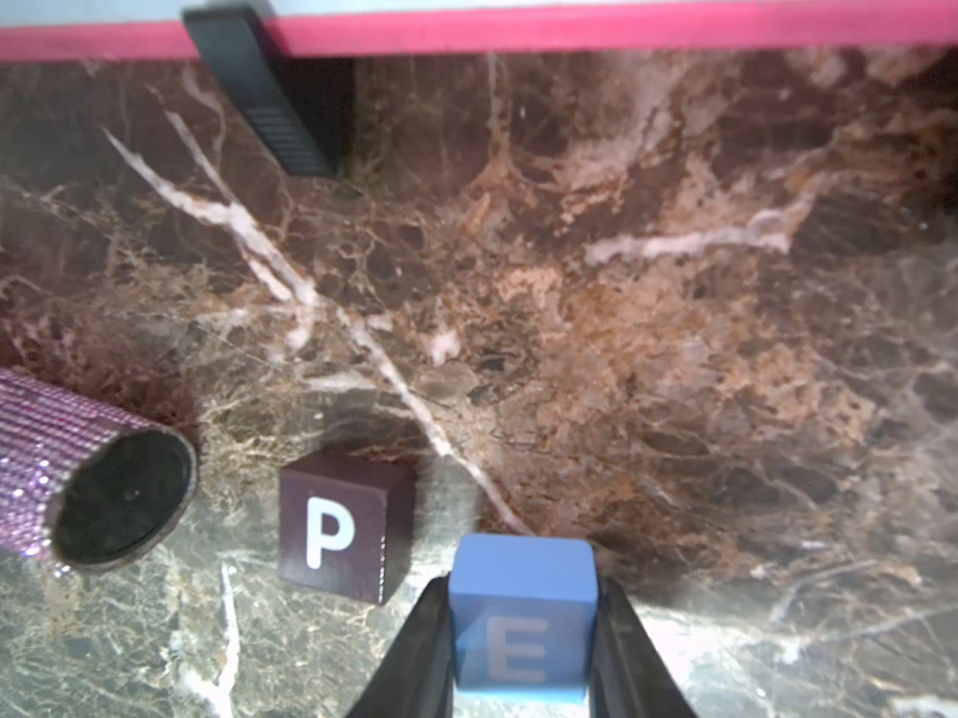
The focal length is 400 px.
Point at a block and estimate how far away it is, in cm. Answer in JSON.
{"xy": [521, 584], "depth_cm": 8.1}
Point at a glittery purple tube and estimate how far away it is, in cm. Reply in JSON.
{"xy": [70, 477], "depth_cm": 9.5}
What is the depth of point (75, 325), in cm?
12.8
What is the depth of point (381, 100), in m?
0.099
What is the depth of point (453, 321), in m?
0.103
